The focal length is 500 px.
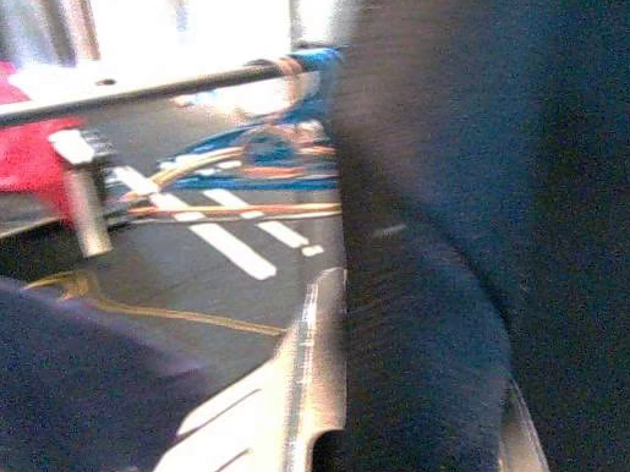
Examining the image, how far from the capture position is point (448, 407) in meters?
0.061

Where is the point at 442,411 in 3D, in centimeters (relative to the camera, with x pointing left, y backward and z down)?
(-1.6, -6.1, 2.1)

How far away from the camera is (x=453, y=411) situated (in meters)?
0.062

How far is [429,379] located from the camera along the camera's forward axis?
62 millimetres

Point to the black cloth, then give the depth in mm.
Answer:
(432, 331), 63 mm

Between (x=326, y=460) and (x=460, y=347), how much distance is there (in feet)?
0.071

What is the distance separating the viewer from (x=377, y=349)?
6.4 centimetres

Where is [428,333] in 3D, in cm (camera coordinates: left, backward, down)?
(-1.4, -6.3, 1.2)

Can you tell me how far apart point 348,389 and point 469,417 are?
0.61 inches

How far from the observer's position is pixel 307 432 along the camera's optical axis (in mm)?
62

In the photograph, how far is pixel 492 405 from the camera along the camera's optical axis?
63 millimetres

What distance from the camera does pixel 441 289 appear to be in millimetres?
63

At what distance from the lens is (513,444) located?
0.063 metres

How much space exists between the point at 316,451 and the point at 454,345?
0.021 metres
